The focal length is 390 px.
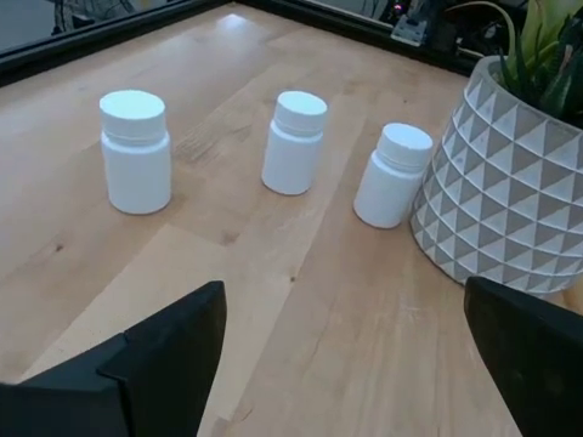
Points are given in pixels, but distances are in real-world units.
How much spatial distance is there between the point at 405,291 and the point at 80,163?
24.8 cm

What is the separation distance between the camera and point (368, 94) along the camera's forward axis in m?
0.495

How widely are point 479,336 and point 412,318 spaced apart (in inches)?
5.90

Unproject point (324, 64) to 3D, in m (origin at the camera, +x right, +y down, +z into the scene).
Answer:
(0.046, -0.212, 0.541)

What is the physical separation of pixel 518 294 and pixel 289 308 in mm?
155

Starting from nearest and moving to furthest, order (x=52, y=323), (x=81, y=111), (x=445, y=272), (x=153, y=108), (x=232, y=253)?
(x=52, y=323), (x=153, y=108), (x=232, y=253), (x=445, y=272), (x=81, y=111)

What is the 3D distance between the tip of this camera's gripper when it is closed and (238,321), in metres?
0.123

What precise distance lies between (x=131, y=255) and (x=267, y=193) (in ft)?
0.366

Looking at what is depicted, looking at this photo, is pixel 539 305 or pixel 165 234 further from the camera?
pixel 165 234

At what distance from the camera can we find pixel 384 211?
0.290 m

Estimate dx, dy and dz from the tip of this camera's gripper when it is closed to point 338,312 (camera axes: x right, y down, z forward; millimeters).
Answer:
(14, 36, 126)

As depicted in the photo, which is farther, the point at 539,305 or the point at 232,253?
the point at 232,253

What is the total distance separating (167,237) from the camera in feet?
0.832

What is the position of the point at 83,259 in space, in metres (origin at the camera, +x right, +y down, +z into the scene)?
(-0.119, 0.023, 0.229)

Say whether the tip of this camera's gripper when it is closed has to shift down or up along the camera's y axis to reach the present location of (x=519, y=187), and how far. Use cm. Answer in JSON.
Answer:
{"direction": "up", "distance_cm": 3.8}

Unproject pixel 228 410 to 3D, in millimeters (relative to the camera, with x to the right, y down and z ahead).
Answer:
(-29, 89, 181)

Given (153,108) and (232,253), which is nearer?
(153,108)

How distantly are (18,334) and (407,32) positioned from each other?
2.273ft

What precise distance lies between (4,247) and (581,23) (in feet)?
1.087

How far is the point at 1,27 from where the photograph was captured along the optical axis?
7.802 feet

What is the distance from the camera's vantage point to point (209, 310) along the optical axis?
0.302 ft

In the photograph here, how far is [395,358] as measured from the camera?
0.217 m

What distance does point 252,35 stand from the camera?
570 millimetres

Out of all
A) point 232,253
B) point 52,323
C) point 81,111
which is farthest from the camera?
point 81,111

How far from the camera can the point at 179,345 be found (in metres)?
0.078

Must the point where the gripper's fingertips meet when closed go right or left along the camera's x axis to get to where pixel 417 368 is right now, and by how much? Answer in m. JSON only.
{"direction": "right", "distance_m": 0.056}

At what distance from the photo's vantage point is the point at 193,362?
84mm
